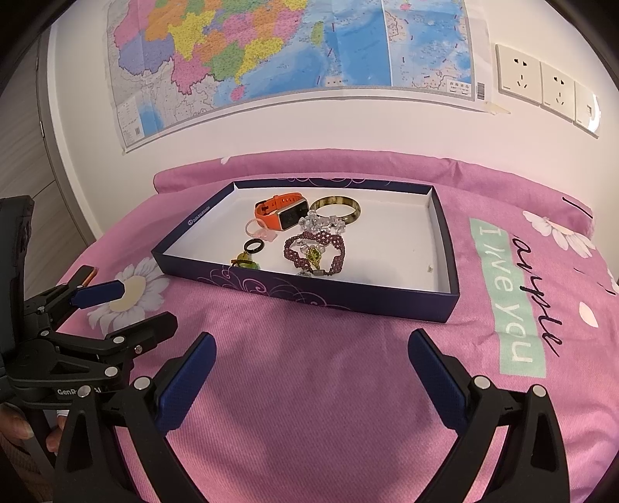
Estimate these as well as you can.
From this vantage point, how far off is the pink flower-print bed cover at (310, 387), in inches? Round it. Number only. 5
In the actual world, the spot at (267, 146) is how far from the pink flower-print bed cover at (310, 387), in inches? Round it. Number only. 16
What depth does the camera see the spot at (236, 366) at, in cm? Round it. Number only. 15
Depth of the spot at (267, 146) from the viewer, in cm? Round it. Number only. 41
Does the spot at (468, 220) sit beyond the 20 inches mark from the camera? no
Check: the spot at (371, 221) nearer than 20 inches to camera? yes
